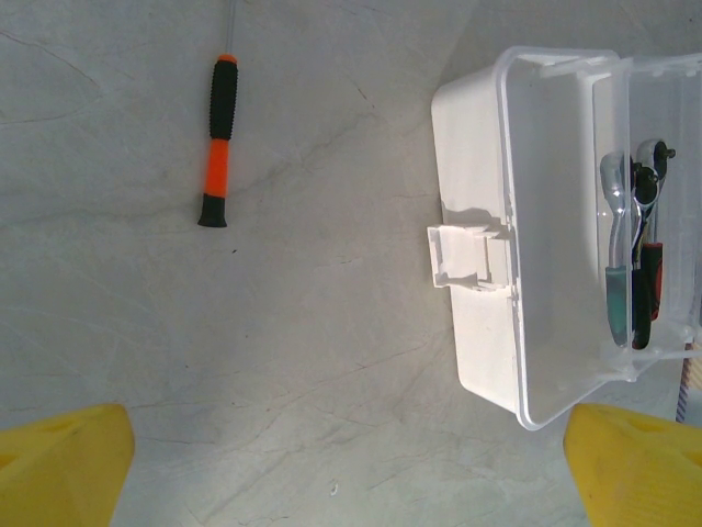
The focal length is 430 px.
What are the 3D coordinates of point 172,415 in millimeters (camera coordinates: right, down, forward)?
(-100, 87, 248)

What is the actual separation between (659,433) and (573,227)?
13.48 inches

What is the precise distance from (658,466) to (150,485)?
0.258 m

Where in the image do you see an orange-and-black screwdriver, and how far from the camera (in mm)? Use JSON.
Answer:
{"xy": [216, 144], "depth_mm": 239}

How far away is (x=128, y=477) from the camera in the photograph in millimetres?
238

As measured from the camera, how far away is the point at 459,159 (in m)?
0.306

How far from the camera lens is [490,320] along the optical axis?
310mm

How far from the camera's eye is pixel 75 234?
0.701 ft

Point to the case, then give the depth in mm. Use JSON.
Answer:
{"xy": [484, 329], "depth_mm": 319}

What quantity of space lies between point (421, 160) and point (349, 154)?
0.064 meters

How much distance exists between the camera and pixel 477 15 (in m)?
0.342

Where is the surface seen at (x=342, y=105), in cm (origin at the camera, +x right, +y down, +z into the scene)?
(-0.1, -10.6, 28.6)

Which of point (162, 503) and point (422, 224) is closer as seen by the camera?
point (162, 503)

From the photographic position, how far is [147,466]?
0.798 ft

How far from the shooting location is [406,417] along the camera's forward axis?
34.4 cm

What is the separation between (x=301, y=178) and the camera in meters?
0.276

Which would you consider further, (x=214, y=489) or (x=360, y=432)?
(x=360, y=432)

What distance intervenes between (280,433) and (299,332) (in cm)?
6.9

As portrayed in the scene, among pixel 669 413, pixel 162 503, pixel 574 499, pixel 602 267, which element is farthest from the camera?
pixel 669 413
